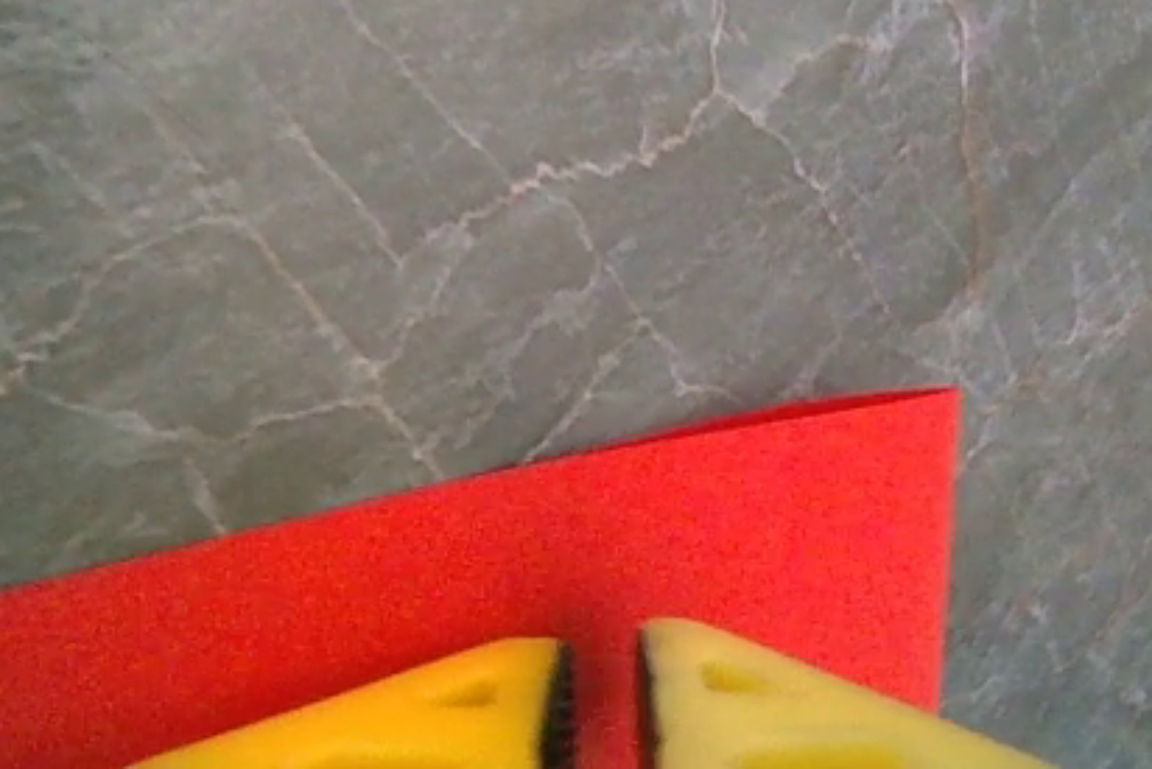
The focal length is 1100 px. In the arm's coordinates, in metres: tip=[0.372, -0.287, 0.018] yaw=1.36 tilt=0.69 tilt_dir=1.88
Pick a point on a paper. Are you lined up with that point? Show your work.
Paper: at (390, 566)
Going straight down, the gripper lands at: (576, 677)
Offset right in the picture ≈ -0.016 m
Offset up in the picture ≈ 0.013 m
Picture right, in the arm's axes = (cos(yaw), sin(yaw)) = (cos(1.36), sin(1.36)) = (0.209, 0.978)
Picture up, in the arm's axes = (-sin(yaw), cos(yaw)) = (-0.978, 0.209)
Move = offset right × picture right + offset up × picture up = -0.016 × (0.209, 0.978) + 0.013 × (-0.978, 0.209) = (-0.016, -0.013) m
New position = tip + move = (0.372, -0.287) + (-0.016, -0.013) = (0.356, -0.300) m
Distance to move = √((-0.016)² + (-0.013)²) = 0.021 m
Lined up (within 0.02 m)? 0.021 ≥ 0.02, so no
